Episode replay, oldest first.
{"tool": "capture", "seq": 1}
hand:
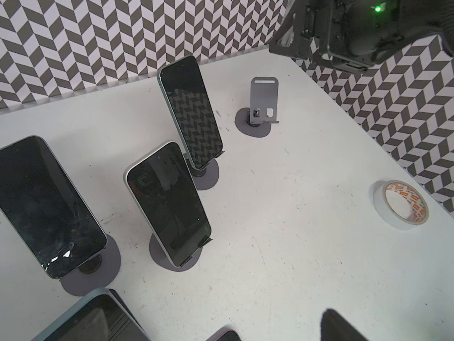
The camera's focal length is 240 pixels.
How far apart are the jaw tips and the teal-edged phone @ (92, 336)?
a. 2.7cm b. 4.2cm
b. 4.2cm
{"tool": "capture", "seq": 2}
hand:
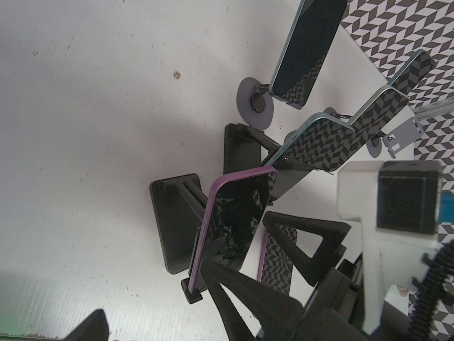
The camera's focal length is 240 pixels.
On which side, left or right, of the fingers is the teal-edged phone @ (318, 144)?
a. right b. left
a. right
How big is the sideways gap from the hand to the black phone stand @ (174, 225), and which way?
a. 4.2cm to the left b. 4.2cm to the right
a. 4.2cm to the left
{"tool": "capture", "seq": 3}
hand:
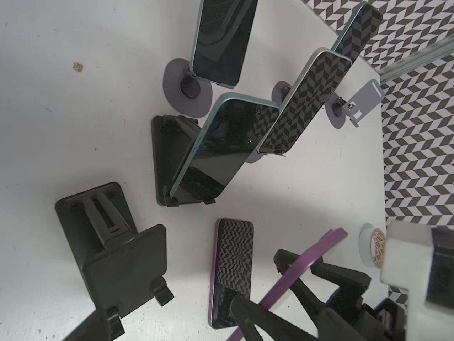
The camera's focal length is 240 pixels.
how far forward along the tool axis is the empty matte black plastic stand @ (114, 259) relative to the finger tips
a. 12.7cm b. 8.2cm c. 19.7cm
b. 8.2cm
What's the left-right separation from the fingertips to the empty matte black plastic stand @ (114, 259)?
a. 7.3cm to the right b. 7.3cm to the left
b. 7.3cm to the left
